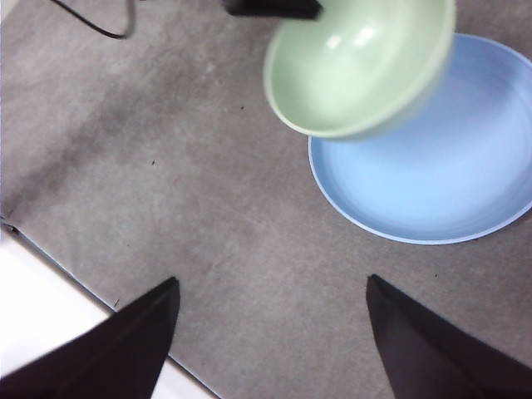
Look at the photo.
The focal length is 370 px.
Give me the side offset to the bowl near 357,66, measured from the fingertips. (in metres) Round it.
Answer:
For the bowl near 357,66: 0.07m right.
Teleop check — nudging the hand 0.54m forward, would it still be short of the bowl near 357,66? Answer yes or no.
Answer:
No.
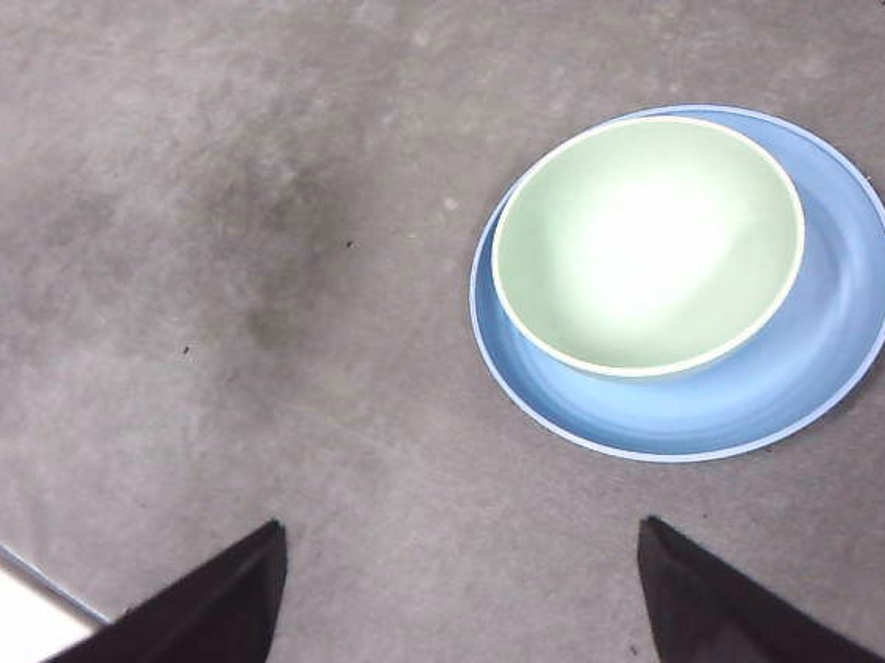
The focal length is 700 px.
Give me the side offset to the blue plate near 824,346, measured from the fingertips. (in metres) Round it.
Answer:
For the blue plate near 824,346: 0.17m right.
Teleop check — nudging the hand 0.7m forward, would it still be short of the green bowl near 648,244? Answer yes or no.
Answer:
No.
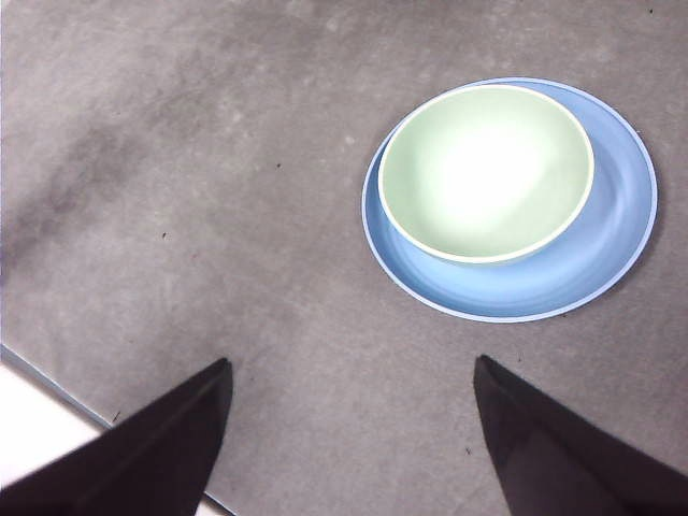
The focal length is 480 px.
Give me the side offset to the plate near 618,242, measured from the fingertips. (in metres) Round it.
Answer:
For the plate near 618,242: 0.18m right.
Teleop check — nudging the hand 0.5m forward, would it still be short of the plate near 618,242? Answer yes or no.
Answer:
No.
